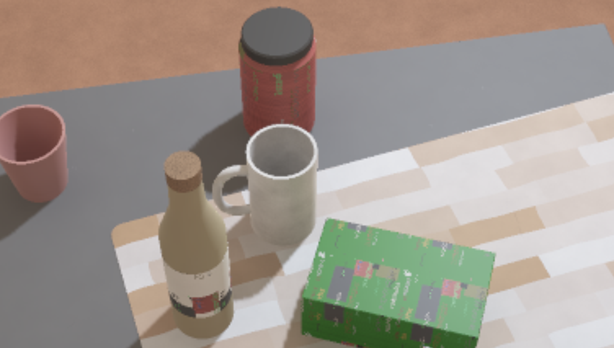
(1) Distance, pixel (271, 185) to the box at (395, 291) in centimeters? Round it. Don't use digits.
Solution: fifteen centimetres
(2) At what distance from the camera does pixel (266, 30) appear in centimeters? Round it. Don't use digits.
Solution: one hundred nine centimetres
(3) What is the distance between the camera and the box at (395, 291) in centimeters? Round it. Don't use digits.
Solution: ninety-eight centimetres
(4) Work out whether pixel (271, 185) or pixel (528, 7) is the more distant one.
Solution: pixel (528, 7)
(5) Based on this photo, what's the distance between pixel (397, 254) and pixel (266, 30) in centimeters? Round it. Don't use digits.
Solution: twenty-six centimetres
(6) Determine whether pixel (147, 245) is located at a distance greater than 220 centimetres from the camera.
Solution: no
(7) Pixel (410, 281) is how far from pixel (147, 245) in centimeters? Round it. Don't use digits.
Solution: twenty-eight centimetres
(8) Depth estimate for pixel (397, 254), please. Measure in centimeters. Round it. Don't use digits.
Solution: one hundred one centimetres
